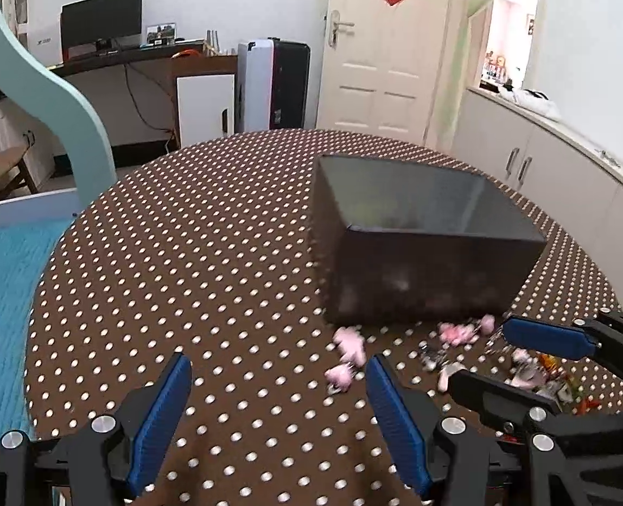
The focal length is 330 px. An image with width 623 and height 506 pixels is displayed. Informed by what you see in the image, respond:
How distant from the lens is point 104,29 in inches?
52.05

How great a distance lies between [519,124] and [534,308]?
3.375 ft

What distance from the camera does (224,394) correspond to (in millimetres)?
148

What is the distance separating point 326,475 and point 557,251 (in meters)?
0.35

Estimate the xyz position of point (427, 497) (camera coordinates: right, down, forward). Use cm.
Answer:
(2.9, 5.6, 5.9)

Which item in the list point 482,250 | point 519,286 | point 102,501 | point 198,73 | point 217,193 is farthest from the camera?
point 198,73

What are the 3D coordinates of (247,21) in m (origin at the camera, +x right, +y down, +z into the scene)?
(-0.342, -1.404, 1.635)

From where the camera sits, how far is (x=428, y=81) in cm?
202.0

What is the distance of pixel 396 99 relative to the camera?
6.802 ft

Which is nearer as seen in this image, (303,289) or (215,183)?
(303,289)

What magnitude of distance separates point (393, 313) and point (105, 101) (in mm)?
2252

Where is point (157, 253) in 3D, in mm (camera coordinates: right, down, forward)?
(-111, -1, 223)

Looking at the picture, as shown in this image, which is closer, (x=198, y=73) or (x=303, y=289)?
(x=303, y=289)

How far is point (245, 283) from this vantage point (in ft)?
0.69

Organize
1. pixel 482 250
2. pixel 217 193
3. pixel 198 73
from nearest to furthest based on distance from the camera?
pixel 482 250, pixel 217 193, pixel 198 73

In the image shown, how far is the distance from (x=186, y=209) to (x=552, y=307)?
0.33m

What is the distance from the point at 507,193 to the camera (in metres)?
0.41

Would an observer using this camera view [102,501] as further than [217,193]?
No

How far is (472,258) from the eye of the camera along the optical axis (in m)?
0.17

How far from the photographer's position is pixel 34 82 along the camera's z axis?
44.0 cm

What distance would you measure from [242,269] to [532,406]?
0.19 metres

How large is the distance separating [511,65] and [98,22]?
15.764ft

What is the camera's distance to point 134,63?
1597 mm
